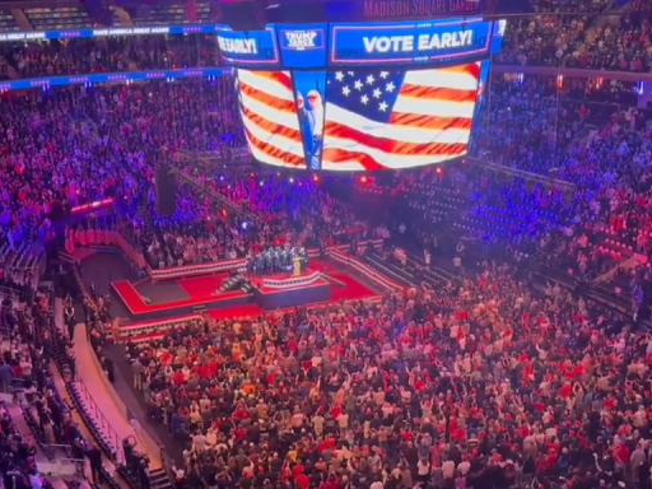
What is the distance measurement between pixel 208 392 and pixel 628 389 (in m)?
8.58

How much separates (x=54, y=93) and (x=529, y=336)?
28591 mm

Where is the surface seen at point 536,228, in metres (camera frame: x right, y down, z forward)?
(7.37, -0.56, 29.73)

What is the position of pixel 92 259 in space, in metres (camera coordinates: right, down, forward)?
(-8.83, 0.55, 31.11)

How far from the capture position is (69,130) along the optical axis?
3688 centimetres

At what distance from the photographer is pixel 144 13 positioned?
4288cm

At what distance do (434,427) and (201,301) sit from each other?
1265 cm

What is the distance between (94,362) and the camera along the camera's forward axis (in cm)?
2166

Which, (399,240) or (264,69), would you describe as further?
(399,240)

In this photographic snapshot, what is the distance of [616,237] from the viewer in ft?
88.3

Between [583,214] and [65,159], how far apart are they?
66.1 ft

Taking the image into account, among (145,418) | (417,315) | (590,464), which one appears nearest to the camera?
(590,464)

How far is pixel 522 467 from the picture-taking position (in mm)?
15184

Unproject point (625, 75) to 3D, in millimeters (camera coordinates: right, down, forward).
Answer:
(11375, -6415, 32446)

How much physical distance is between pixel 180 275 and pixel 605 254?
14.1 meters

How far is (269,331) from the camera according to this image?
851 inches

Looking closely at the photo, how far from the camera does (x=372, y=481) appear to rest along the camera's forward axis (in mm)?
14608

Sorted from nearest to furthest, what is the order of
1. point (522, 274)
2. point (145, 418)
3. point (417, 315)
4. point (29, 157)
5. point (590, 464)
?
1. point (590, 464)
2. point (145, 418)
3. point (417, 315)
4. point (522, 274)
5. point (29, 157)

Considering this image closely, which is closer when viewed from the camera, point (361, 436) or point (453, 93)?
point (361, 436)

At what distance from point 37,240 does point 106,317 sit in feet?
21.9

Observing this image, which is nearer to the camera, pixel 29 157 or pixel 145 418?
pixel 145 418

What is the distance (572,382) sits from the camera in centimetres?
1760

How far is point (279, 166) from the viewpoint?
23.2 m
